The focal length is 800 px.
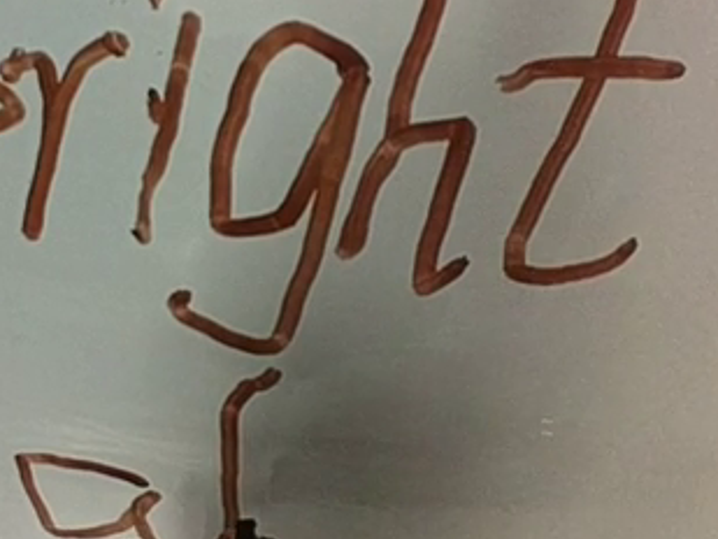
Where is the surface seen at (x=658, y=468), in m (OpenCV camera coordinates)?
(0.050, 0.033, 0.123)

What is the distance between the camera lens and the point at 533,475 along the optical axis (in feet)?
0.407

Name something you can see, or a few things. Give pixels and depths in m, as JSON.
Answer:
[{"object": "board", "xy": [512, 451], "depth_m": 0.122}]

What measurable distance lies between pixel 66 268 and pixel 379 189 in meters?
0.046

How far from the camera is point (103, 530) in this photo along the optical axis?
0.134 m

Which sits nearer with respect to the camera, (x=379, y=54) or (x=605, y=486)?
(x=379, y=54)

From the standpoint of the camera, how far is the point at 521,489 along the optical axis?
126mm

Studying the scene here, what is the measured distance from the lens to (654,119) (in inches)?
3.79

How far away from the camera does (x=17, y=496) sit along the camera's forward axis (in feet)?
0.431

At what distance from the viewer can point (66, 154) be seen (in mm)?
100

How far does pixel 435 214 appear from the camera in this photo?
0.104 metres

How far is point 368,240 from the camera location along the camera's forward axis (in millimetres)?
106

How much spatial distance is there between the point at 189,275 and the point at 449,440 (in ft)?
0.154

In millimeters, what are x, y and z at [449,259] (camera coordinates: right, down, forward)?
(12, -1, 107)

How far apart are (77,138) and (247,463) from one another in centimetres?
5.8

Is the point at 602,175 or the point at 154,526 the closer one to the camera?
the point at 602,175

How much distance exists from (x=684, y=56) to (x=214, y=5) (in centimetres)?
5.8
